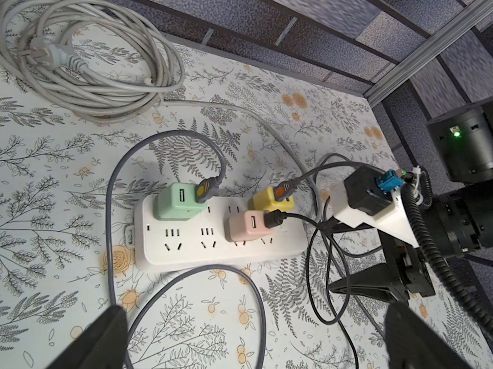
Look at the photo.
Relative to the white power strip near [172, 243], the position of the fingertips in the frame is lower.
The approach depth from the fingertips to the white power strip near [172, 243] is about 18.4 cm.
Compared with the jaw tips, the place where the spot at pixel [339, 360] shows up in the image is lower.
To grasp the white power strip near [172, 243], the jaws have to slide left.
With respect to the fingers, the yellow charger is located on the right.
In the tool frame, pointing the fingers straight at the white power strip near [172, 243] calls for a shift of 8.4 cm to the left and 15.0 cm down.
